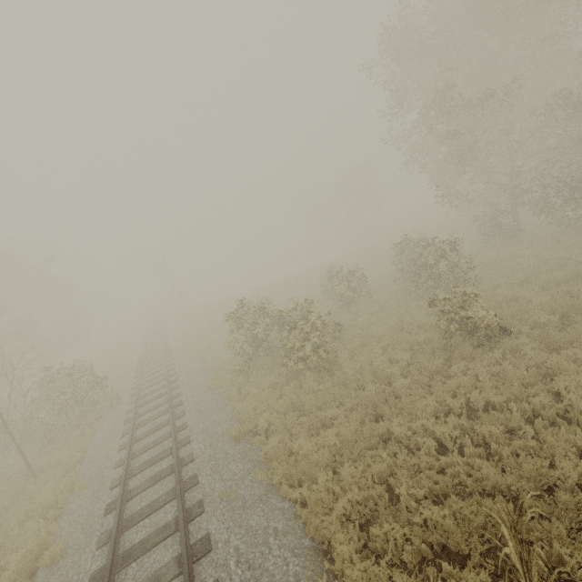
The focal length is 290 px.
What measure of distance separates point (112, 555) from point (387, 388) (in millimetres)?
8104

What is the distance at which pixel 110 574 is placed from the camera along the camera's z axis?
19.7 ft

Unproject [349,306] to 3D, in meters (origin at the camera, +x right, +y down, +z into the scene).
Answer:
(3.48, 0.89, 17.28)

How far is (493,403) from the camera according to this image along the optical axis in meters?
7.68

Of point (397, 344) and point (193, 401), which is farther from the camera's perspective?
point (193, 401)

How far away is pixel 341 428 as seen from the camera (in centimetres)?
817

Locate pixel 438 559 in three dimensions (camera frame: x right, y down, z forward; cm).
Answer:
(241, 439, 475)

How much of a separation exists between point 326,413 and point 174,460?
4738 millimetres

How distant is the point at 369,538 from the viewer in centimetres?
571

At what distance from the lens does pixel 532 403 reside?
702cm

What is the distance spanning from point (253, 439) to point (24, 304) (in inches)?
1227

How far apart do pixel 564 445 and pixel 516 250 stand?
596 inches

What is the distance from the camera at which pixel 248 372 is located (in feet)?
45.0

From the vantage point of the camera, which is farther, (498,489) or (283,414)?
(283,414)

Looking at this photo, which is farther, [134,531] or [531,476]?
[134,531]

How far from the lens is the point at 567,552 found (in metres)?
4.23

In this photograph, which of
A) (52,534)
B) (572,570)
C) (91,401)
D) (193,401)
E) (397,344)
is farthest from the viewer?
(91,401)

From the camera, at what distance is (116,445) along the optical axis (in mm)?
11133

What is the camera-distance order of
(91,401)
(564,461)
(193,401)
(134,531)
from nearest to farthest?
(564,461), (134,531), (193,401), (91,401)

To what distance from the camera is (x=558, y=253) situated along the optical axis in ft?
46.1

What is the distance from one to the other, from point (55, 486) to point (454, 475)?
13.1 metres

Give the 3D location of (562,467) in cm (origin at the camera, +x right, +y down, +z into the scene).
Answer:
(519, 338, 557)
